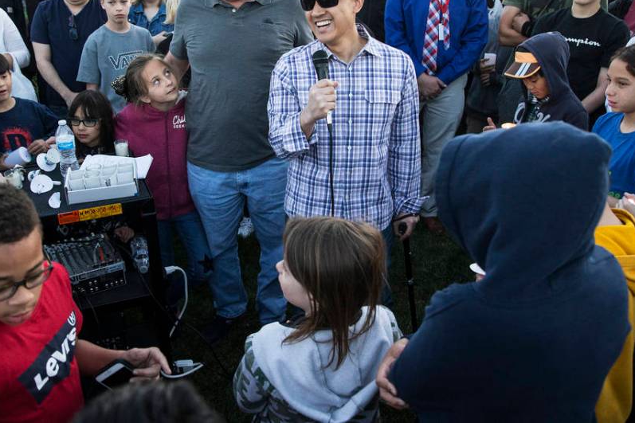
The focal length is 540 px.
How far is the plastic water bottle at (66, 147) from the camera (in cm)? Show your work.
Edges: (61, 119), (69, 169)
Physical size ~ 27.6 cm
Size in pixels = sqrt((69 - 61)**2 + (169 - 119)**2) = 51 px
Distance = focal length * physical size / size in pixels = 540 * 27.6 / 51 = 292.2 cm
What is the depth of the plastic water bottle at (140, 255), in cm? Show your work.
Edges: (137, 236), (141, 274)
Physical size ~ 20.1 cm
Size in pixels = sqrt((141 - 137)**2 + (274 - 236)**2) = 38 px
Distance = focal length * physical size / size in pixels = 540 * 20.1 / 38 = 285.6 cm
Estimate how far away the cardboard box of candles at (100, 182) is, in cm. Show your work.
Edges: (63, 183), (136, 174)
Physical size ~ 35.4 cm
Size in pixels = sqrt((136 - 63)**2 + (183 - 174)**2) = 74 px
Distance = focal length * physical size / size in pixels = 540 * 35.4 / 74 = 258.3 cm
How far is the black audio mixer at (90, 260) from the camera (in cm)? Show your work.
Edges: (52, 261), (116, 248)
Physical size ~ 32.2 cm
Size in pixels = sqrt((116 - 52)**2 + (261 - 248)**2) = 65 px
Distance = focal length * physical size / size in pixels = 540 * 32.2 / 65 = 267.5 cm
